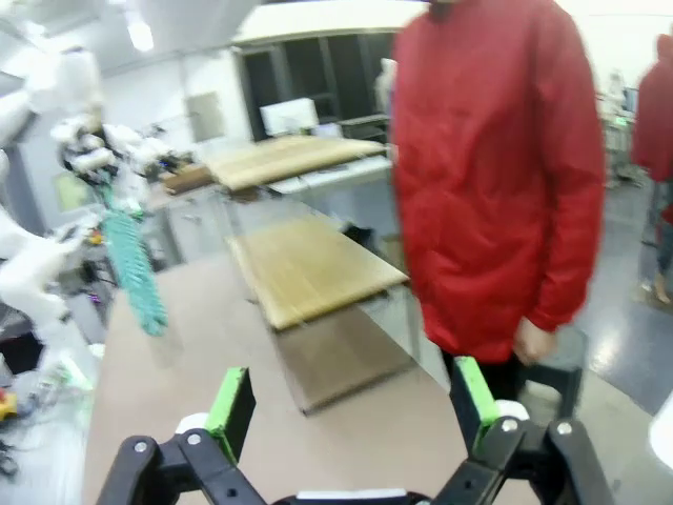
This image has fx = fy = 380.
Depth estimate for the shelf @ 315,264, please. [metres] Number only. 0.62
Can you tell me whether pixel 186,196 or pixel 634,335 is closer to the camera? pixel 634,335
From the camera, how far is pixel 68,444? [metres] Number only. 0.68
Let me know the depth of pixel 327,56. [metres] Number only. 6.88
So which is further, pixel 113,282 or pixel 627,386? pixel 113,282
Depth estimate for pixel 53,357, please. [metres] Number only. 0.84
